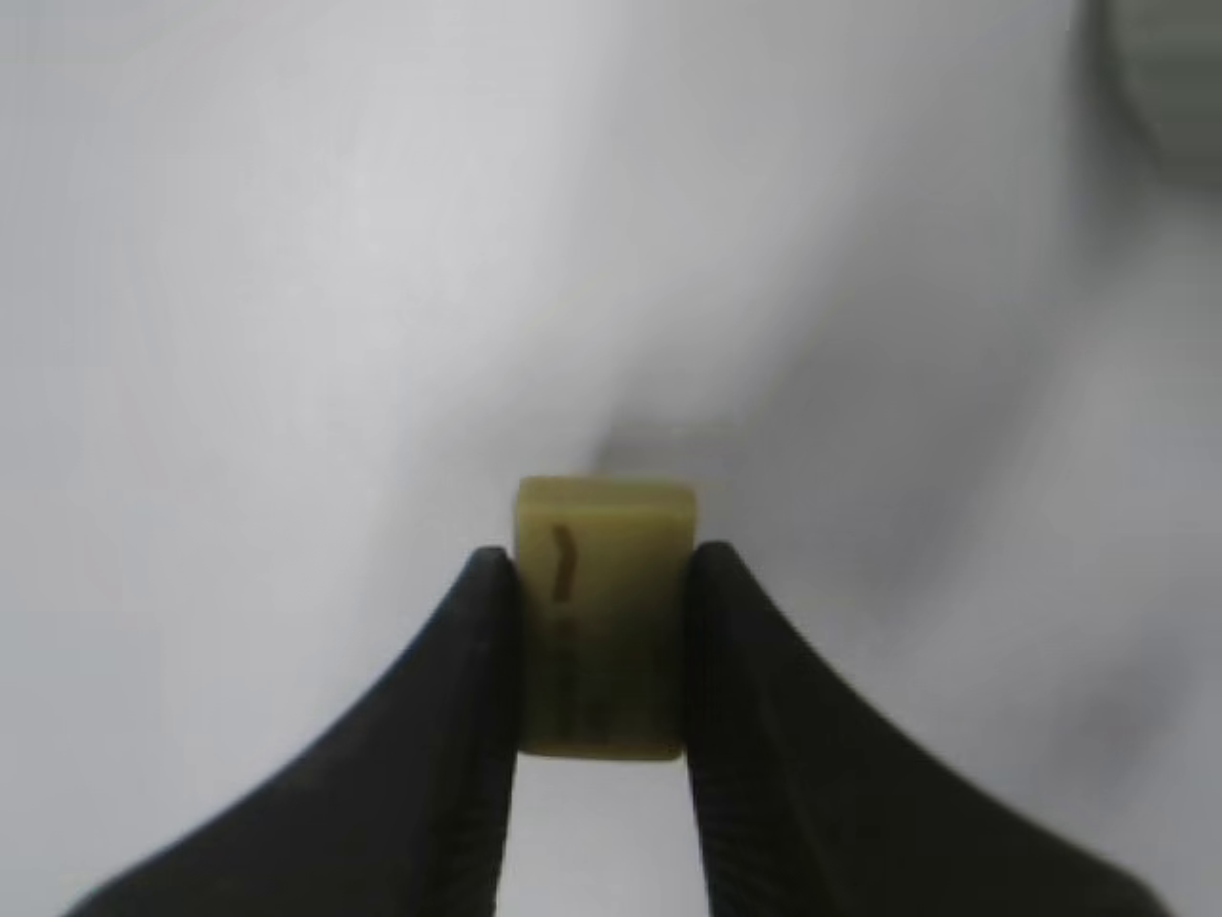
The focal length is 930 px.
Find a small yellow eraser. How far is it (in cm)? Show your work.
Position in the image: (606, 612)
Edges: (596, 759), (606, 479)
Apparent span = sqrt((606 - 596)**2 + (759 - 479)**2) = 280 px
True span ~ 3.3 cm
Distance from the camera = focal length * true span / apparent span = 930 * 3.3 / 280 = 11.0 cm
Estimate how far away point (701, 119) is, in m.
0.131
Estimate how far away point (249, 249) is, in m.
0.138
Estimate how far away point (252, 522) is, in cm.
15.2
